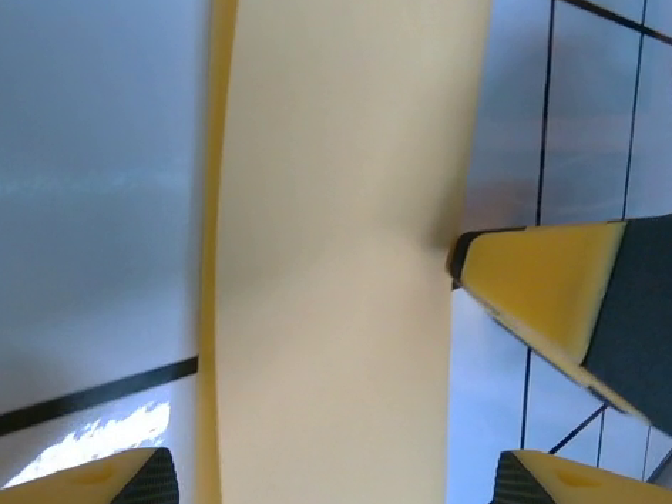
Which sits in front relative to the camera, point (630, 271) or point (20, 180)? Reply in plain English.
The closer one is point (20, 180).

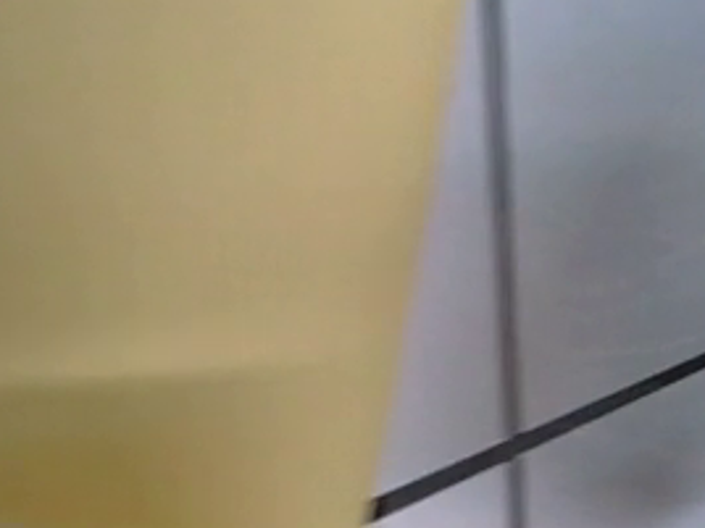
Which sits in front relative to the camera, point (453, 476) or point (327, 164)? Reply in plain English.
The closer one is point (327, 164).

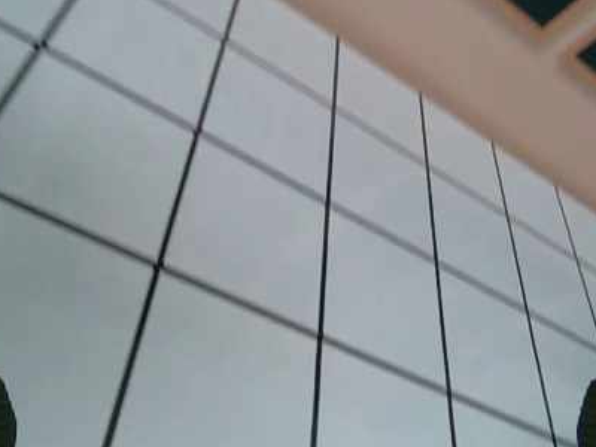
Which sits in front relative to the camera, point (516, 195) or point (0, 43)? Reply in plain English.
The closer one is point (0, 43).

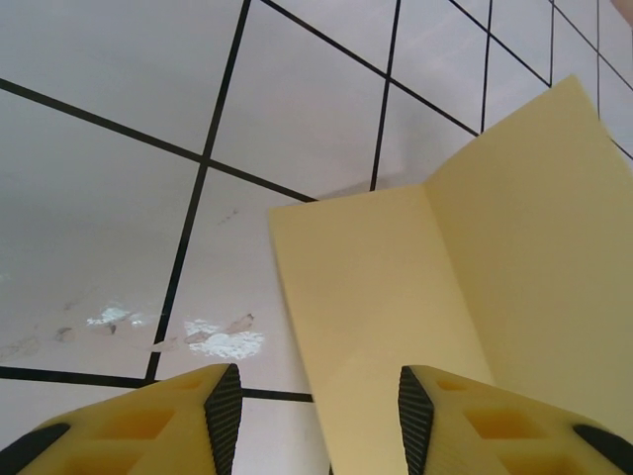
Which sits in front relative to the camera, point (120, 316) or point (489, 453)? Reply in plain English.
The closer one is point (489, 453).

